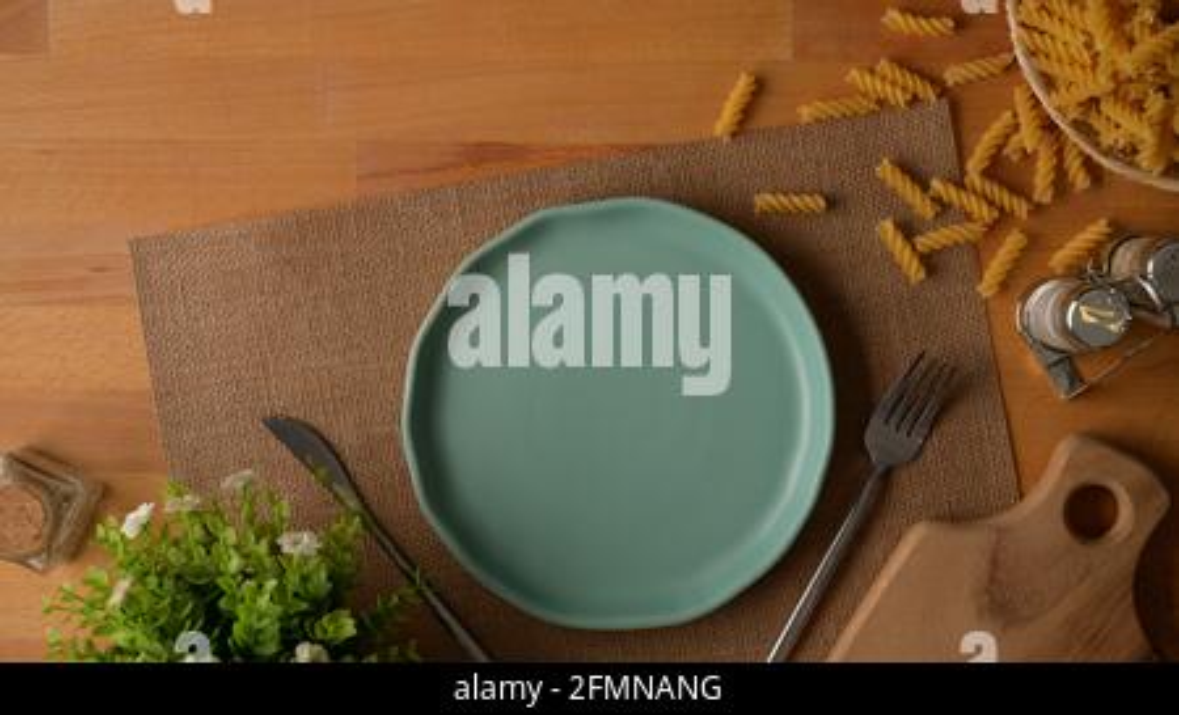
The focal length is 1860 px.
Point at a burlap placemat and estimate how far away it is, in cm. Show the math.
Location: (399, 260)
Edge pixels: (148, 347), (989, 354)
Size in pixels = √((989 - 148)² + (354 - 347)²) = 841 px
True size ≈ 45.4 cm
Depth = focal length · true size / size in pixels = 1860 · 45.4 / 841 = 100.4 cm
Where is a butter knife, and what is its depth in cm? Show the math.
Location: (365, 514)
Edge pixels: (281, 417), (486, 661)
Size in pixels = √((486 - 281)² + (661 - 417)²) = 319 px
True size ≈ 17.1 cm
Depth = focal length · true size / size in pixels = 1860 · 17.1 / 319 = 99.7 cm
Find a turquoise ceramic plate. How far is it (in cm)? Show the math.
Location: (622, 436)
Edge pixels: (444, 540), (805, 310)
Size in pixels = √((805 - 444)² + (540 - 310)²) = 428 px
True size ≈ 23.1 cm
Depth = focal length · true size / size in pixels = 1860 · 23.1 / 428 = 100.4 cm
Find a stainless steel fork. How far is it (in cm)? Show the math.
Location: (886, 454)
Edge pixels: (776, 661), (936, 362)
Size in pixels = √((936 - 776)² + (661 - 362)²) = 339 px
True size ≈ 18.1 cm
Depth = focal length · true size / size in pixels = 1860 · 18.1 / 339 = 99.3 cm
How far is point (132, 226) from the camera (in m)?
1.01
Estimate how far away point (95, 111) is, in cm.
100.4
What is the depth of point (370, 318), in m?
1.00
